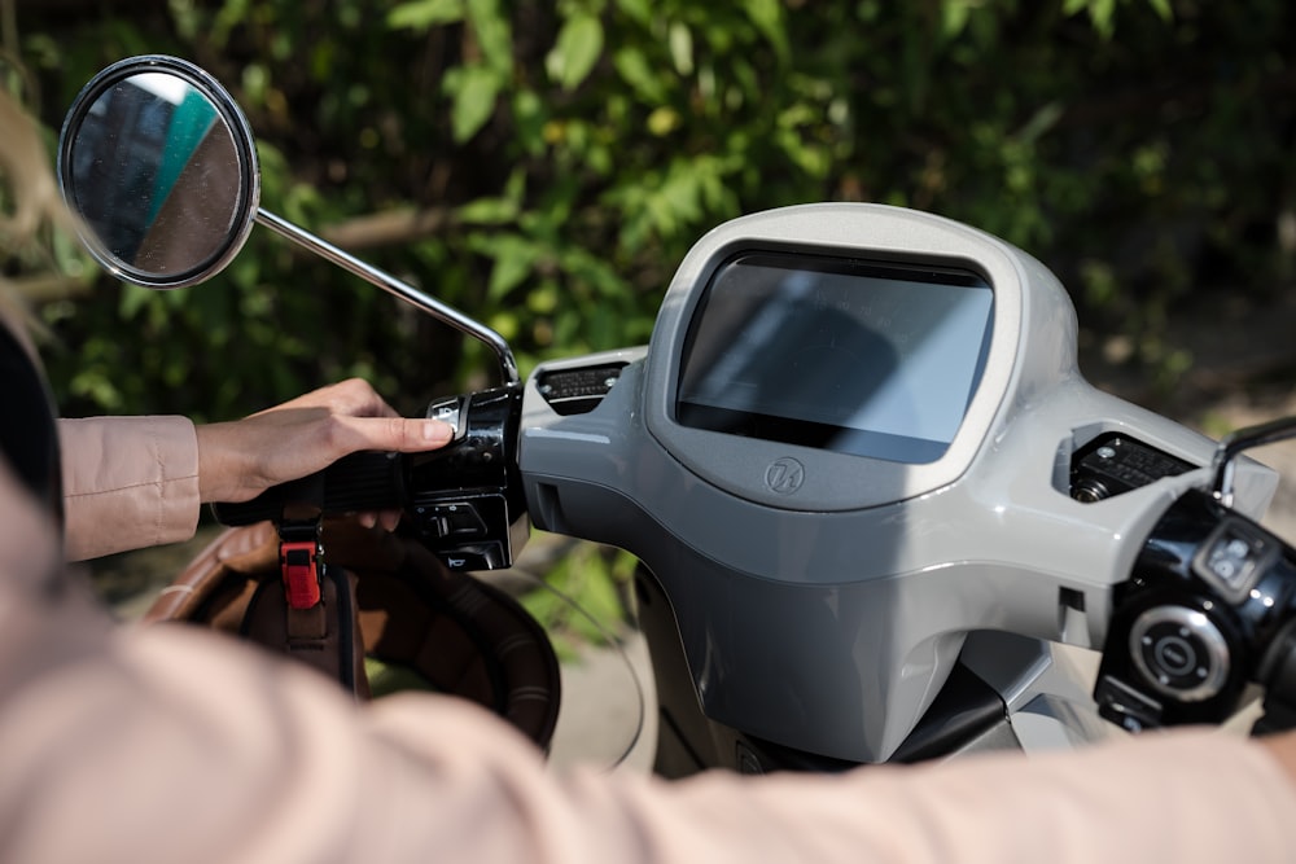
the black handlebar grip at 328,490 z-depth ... 0.957m.
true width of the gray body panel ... 0.350m.
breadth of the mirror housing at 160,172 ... 0.121m.
